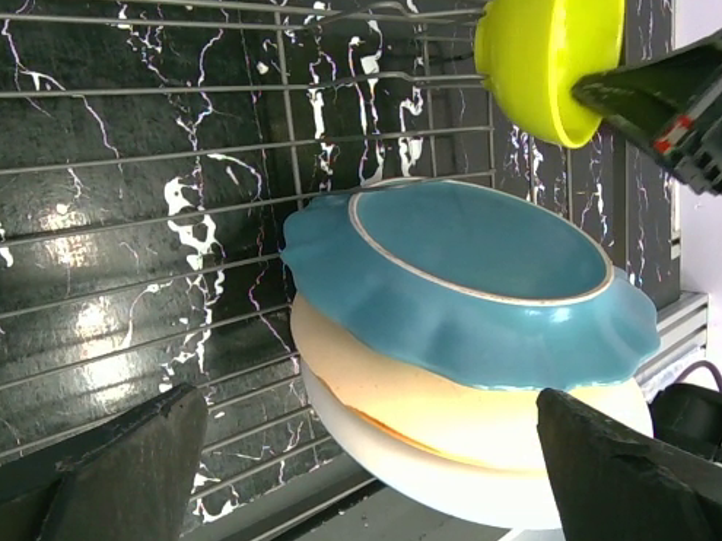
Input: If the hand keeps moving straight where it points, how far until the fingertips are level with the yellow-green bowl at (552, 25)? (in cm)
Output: Approx. 20.8 centimeters
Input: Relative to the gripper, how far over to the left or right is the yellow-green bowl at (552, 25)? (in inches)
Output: Right: 3.3 inches
